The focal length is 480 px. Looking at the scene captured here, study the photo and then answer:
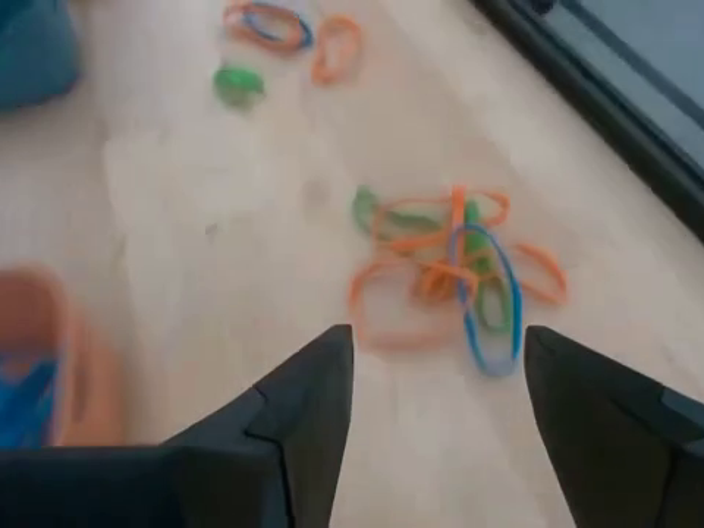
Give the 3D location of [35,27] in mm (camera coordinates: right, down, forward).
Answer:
(-200, -151, 321)

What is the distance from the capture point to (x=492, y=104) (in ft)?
1.051

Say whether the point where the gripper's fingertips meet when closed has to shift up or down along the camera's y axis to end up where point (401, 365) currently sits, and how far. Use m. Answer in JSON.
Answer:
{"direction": "down", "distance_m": 0.030}

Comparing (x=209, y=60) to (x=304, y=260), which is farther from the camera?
(x=209, y=60)

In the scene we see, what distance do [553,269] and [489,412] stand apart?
84 millimetres

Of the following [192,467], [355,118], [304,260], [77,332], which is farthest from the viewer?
[355,118]

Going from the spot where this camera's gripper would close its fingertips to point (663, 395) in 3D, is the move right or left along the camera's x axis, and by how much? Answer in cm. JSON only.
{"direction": "right", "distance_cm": 2.8}

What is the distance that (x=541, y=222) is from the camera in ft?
0.870

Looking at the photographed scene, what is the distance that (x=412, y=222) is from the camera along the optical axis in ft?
0.891

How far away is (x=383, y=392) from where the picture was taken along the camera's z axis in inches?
8.77

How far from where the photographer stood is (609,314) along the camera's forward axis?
23.2 centimetres

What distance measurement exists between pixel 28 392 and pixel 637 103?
14.77 inches

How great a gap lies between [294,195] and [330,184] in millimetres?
23

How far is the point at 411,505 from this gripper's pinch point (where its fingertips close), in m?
0.121

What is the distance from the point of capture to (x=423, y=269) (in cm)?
25.2

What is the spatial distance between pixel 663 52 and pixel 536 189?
7.94 inches

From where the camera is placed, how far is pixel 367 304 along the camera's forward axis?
9.78 inches

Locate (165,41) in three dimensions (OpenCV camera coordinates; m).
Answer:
(-0.146, -0.175, 0.387)

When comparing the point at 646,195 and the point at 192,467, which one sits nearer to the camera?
the point at 192,467

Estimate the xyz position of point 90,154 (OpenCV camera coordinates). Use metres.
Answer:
(-0.170, -0.071, 0.325)

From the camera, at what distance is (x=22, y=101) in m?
0.355

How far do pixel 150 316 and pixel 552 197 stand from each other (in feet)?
0.769

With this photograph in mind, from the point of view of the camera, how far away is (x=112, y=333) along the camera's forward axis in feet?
0.830

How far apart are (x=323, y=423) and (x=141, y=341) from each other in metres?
0.200

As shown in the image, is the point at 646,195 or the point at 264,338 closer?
the point at 264,338

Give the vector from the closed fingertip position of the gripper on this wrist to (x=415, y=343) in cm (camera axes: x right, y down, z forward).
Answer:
(1.2, 2.0, 12.6)

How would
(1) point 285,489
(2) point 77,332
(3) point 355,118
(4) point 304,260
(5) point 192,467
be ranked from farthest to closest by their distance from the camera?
(3) point 355,118
(4) point 304,260
(2) point 77,332
(1) point 285,489
(5) point 192,467
